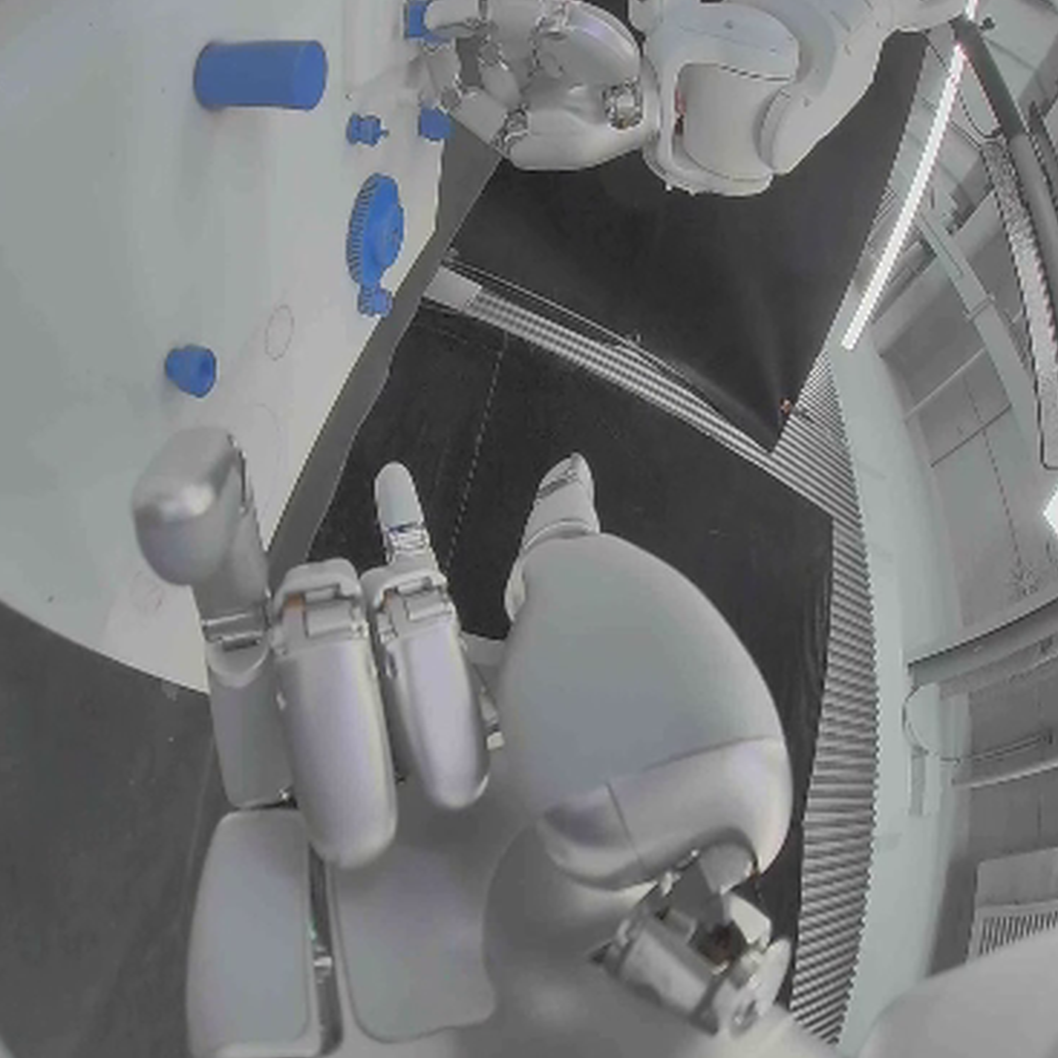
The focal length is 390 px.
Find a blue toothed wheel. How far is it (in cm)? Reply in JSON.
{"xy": [376, 223], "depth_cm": 21.0}
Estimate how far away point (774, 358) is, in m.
1.004
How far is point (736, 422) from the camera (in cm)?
113.4
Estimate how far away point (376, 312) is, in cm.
26.1
